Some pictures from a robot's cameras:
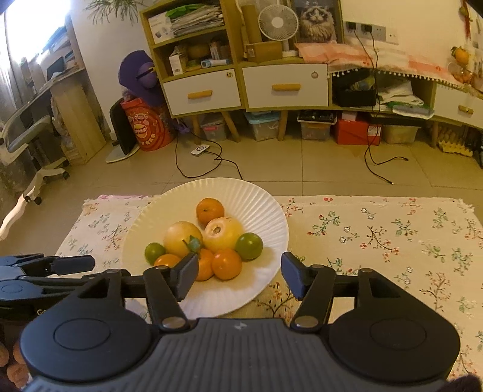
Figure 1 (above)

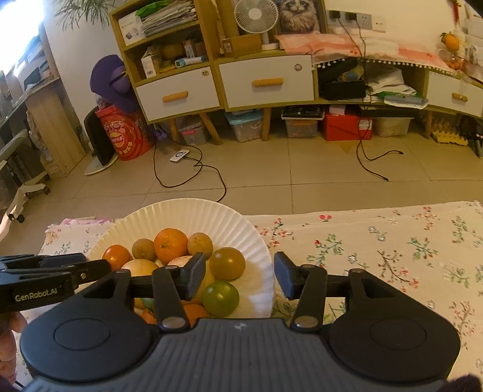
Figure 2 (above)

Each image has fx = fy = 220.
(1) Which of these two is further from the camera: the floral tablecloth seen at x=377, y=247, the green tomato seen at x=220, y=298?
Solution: The floral tablecloth
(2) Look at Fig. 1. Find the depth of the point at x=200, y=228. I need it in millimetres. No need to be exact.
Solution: Roughly 305 millimetres
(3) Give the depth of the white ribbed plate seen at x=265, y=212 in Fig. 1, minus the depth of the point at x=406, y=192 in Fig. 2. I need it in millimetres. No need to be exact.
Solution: -356 millimetres
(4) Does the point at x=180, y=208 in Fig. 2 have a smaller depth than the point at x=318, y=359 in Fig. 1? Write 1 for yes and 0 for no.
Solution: 0
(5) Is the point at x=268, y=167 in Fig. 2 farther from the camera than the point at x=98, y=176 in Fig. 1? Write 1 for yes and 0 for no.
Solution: 0
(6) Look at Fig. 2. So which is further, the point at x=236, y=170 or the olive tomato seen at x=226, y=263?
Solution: The point at x=236, y=170
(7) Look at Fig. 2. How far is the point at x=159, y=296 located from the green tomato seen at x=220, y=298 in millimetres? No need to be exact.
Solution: Roughly 98 millimetres
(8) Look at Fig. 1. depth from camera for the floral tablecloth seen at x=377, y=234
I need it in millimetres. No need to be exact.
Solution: Roughly 255 millimetres
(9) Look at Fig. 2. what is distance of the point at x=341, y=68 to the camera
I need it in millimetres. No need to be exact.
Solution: Roughly 672 millimetres
